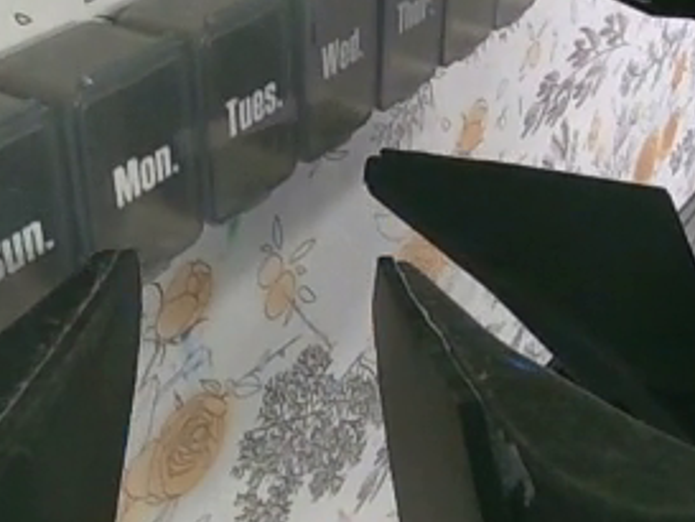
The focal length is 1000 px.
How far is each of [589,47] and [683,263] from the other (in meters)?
0.182

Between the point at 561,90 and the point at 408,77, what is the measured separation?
0.179 metres

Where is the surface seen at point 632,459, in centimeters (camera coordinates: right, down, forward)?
(2.1, 1.5, 7.9)

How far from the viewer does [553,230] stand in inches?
9.35

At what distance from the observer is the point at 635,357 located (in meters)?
0.216

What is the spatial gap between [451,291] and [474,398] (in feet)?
0.851

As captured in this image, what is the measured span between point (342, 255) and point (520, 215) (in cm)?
5.5

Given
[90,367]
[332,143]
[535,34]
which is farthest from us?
[535,34]

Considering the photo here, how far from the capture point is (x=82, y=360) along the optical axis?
10.1 cm

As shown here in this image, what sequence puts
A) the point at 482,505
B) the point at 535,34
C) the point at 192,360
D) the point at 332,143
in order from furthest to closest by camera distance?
the point at 535,34 → the point at 192,360 → the point at 332,143 → the point at 482,505

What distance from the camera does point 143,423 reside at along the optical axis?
219 millimetres

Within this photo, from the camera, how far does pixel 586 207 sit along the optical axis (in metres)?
0.245

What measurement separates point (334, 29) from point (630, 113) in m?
0.321

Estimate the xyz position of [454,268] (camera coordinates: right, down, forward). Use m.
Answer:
(0.036, 0.002, 0.348)

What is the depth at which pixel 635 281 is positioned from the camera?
0.231 m

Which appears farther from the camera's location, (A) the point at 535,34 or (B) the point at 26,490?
(A) the point at 535,34

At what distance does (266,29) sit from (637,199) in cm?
11.8

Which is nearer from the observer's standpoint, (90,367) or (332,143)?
(90,367)

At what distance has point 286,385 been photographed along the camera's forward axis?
270 mm

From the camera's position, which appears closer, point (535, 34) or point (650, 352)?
point (650, 352)

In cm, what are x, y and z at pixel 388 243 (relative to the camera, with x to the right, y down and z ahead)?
(1.2, -0.6, 29.5)

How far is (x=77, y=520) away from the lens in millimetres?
100

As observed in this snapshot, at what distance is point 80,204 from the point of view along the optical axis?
14.6 cm
